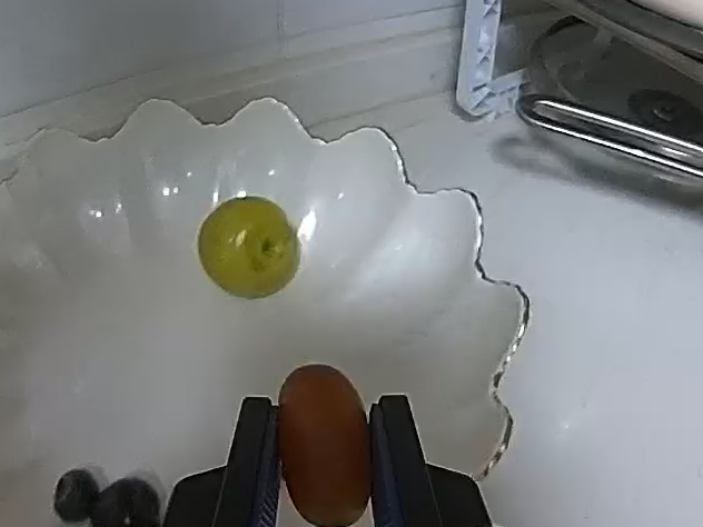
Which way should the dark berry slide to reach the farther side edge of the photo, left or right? right
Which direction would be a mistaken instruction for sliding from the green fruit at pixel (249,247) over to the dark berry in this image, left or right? right
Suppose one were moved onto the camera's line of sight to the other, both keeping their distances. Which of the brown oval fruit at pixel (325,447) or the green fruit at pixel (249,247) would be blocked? the green fruit
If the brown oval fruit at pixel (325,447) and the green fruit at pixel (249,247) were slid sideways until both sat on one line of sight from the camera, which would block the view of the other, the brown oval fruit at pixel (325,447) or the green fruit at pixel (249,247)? the brown oval fruit
